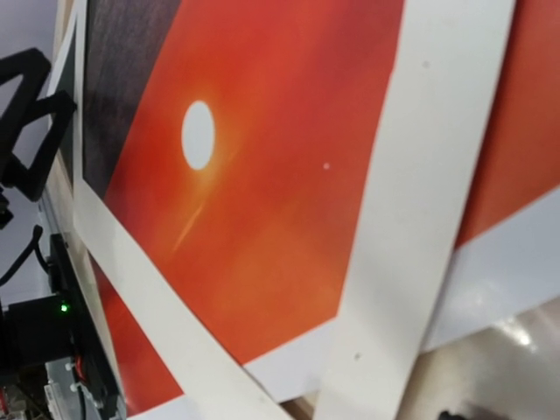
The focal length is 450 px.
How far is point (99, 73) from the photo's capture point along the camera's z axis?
0.848 feet

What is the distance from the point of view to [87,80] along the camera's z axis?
0.281 m

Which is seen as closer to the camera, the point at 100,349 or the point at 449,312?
the point at 449,312

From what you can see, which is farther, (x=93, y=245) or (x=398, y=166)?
(x=93, y=245)

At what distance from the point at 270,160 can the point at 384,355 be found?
0.063 meters

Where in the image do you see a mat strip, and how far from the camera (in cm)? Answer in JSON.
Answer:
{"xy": [429, 202], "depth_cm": 9.0}

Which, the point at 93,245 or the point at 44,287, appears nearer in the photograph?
the point at 93,245

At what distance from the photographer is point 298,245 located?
125mm

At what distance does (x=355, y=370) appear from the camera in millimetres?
113

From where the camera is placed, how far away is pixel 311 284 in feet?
0.404

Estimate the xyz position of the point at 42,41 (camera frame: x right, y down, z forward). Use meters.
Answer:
(-0.247, -0.179, 0.425)

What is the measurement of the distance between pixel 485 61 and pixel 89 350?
37.4 centimetres

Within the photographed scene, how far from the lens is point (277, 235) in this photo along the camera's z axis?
0.435ft

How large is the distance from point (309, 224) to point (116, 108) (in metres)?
0.164

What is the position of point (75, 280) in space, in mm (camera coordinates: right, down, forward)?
(-186, 65, 393)

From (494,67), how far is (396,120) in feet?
0.080

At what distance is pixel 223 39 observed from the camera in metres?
0.143

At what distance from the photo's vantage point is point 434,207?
0.089 metres
